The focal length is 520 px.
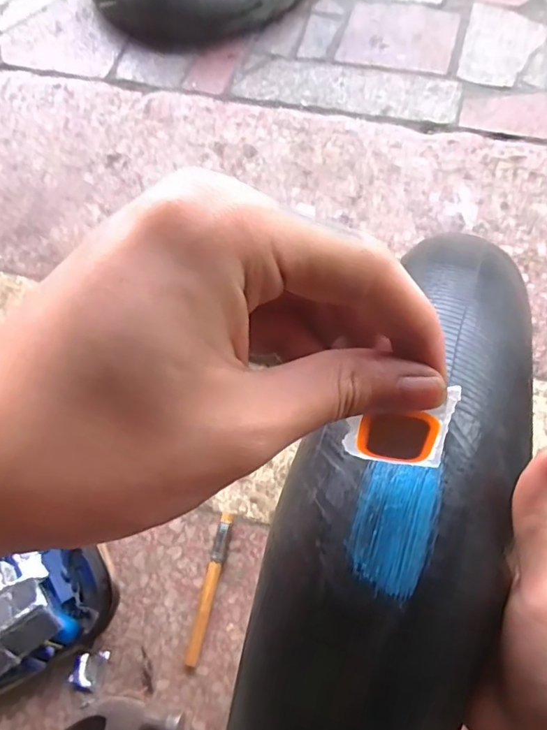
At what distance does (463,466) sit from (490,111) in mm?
935

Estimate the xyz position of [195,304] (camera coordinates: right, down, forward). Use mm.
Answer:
(-15, -11, 107)

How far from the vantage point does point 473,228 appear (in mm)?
817

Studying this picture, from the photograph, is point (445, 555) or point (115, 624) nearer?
point (445, 555)

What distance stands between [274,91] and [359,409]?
39.59 inches

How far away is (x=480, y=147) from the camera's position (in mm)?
882

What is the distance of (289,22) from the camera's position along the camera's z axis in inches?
43.42

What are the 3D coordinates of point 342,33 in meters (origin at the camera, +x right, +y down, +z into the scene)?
(0.140, -0.630, 1.076)

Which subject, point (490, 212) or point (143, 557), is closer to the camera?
point (143, 557)

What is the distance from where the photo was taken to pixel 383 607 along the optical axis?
16.6 centimetres

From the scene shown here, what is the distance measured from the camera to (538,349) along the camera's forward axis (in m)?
0.706

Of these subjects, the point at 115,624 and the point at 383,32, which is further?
the point at 383,32

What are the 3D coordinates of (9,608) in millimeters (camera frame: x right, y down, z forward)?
(-294, 277, 587)

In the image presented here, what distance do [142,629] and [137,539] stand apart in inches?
4.27

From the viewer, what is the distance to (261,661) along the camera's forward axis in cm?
19.2

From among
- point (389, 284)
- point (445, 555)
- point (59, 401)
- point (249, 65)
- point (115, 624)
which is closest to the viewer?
point (59, 401)

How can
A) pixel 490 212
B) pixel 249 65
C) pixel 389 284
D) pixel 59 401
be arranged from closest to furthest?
1. pixel 59 401
2. pixel 389 284
3. pixel 490 212
4. pixel 249 65

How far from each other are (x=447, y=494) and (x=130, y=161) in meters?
0.935

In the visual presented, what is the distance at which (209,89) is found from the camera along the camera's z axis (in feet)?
3.413

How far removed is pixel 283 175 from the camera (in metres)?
0.907

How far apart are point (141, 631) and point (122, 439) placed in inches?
23.81

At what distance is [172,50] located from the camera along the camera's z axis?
111.7 centimetres

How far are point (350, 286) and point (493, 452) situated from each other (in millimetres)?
109
